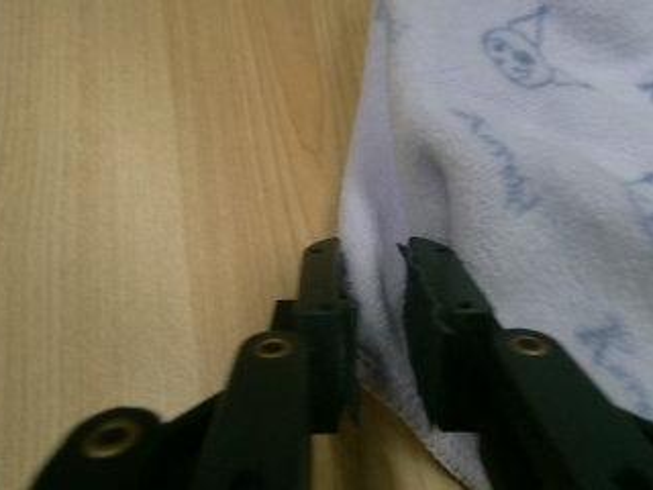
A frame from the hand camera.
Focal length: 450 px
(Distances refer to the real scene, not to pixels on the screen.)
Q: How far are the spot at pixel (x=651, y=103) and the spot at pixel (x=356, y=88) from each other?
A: 9.6 cm
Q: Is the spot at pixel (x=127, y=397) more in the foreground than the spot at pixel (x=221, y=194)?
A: Yes
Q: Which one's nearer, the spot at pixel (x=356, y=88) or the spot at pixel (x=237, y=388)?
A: The spot at pixel (x=237, y=388)
